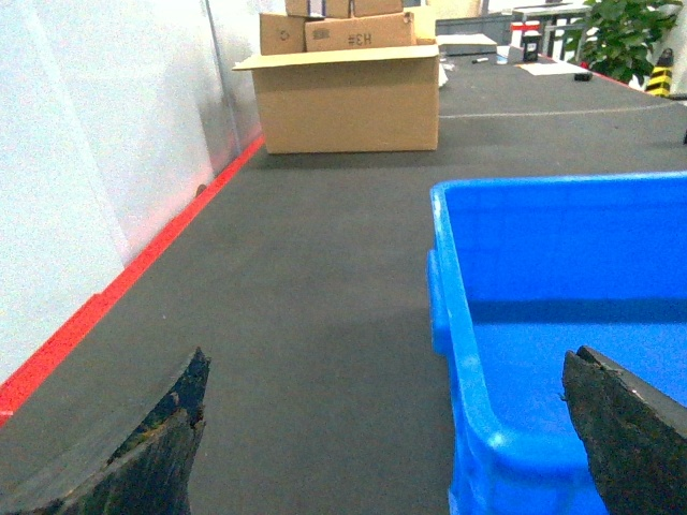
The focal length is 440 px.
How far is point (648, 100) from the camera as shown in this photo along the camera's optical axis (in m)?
1.404

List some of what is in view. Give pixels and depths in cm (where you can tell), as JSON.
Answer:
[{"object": "large cardboard carton", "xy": [349, 102]}, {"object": "white wall", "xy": [87, 161], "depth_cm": 65.6}, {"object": "red strip", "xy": [108, 295], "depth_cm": 66.1}, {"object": "plant", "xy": [623, 37]}]

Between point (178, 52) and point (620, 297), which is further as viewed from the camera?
point (178, 52)

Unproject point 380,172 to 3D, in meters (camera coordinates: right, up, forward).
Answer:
(0.061, 0.222, 1.008)

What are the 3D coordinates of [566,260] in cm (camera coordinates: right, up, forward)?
(24.4, 1.0, 50.2)

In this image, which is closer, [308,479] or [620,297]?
[308,479]

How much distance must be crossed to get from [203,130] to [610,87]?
149.7 cm

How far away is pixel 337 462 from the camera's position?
1.273 feet

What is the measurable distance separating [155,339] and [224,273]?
0.162 metres

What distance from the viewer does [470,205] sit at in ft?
1.551

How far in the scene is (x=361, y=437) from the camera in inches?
16.07

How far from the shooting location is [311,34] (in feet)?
3.399

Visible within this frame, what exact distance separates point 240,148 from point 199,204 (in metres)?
0.359

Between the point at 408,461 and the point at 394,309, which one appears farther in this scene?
the point at 394,309

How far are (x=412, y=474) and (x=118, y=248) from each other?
600 mm

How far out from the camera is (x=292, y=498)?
36.4cm

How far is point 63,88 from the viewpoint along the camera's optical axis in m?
0.610

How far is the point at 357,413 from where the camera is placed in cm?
43.0
